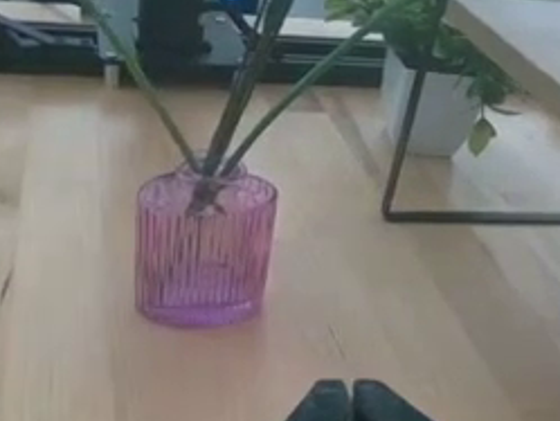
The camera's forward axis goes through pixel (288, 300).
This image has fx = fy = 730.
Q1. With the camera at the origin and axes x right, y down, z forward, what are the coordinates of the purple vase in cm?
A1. [-3.5, -3.3, 32.4]

